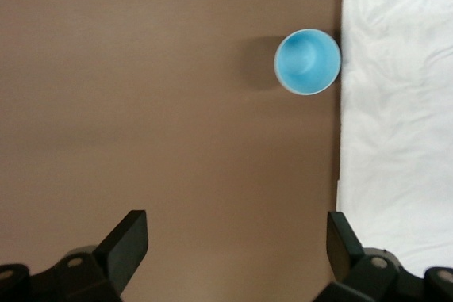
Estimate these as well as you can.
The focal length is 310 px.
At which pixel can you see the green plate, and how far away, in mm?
I can't see the green plate here.

Where in the image do you see the cup, and how far from the camera (in mm)?
(307, 62), 437 mm

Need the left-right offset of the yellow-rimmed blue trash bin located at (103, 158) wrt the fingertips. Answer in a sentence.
I can't tell, because I don't see any yellow-rimmed blue trash bin.

